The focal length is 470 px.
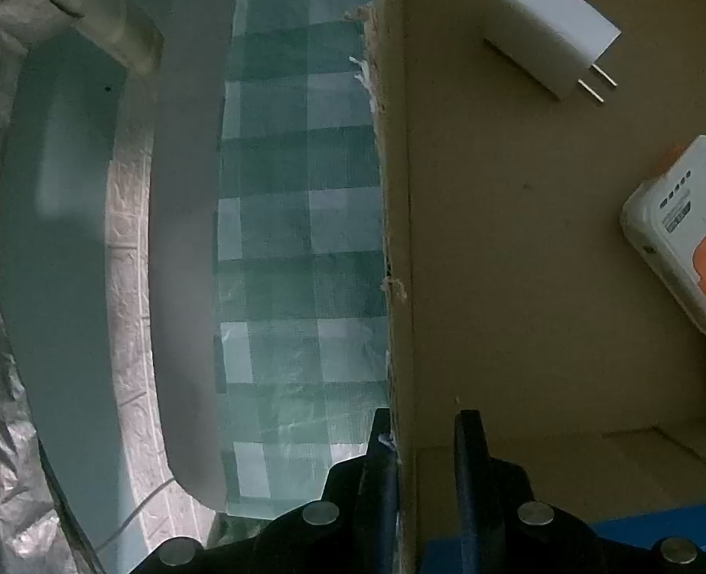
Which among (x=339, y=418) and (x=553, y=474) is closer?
(x=553, y=474)

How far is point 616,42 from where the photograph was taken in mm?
193

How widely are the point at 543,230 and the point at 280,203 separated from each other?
0.123 m

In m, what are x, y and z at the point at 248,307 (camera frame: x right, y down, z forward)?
(-0.050, 0.009, 0.223)

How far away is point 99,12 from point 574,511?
41.3 centimetres

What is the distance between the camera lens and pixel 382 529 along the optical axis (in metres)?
0.078

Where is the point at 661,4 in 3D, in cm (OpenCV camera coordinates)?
(16.5, -16.4, 18.7)

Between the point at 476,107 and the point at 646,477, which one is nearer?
the point at 646,477

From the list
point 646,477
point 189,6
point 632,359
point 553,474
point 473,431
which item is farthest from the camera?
point 189,6

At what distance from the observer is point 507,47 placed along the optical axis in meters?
0.187

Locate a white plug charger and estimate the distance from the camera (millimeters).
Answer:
(552, 25), 154 millimeters

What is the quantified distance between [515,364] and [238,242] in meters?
0.143

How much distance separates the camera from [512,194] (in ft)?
0.667

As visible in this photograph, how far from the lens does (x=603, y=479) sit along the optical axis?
5.99 inches

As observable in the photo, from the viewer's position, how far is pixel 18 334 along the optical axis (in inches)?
14.84

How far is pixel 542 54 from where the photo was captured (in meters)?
0.172

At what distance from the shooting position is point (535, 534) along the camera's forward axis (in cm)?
6.9

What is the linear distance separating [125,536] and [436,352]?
0.556 meters
